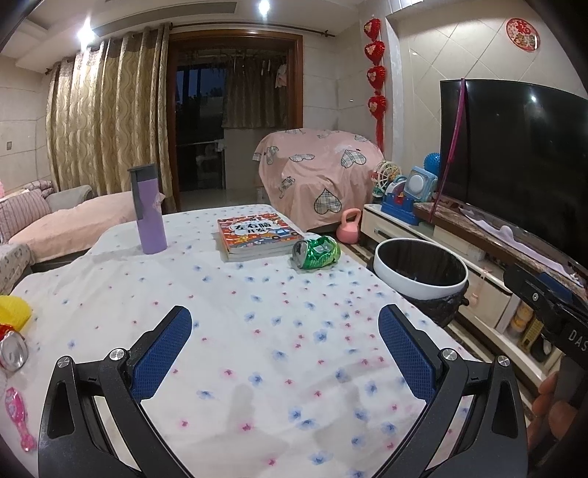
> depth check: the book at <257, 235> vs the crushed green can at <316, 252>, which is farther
the book
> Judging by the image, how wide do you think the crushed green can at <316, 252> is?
0.092 m
